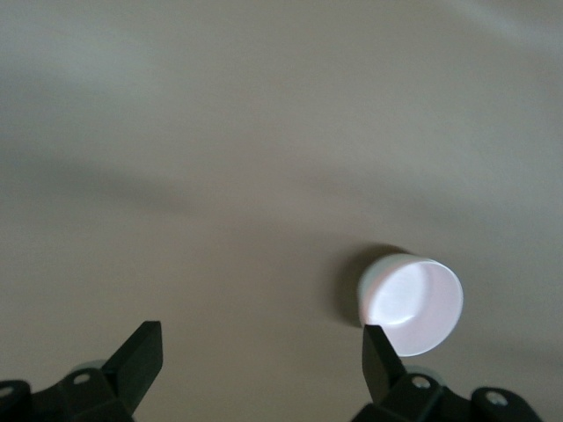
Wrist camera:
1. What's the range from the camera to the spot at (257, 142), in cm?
Around 37.7 cm
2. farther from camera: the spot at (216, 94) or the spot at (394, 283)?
The spot at (394, 283)
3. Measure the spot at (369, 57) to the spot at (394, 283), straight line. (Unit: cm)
Around 26.4 cm
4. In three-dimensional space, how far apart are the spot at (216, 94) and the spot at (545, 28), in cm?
Around 37.2 cm
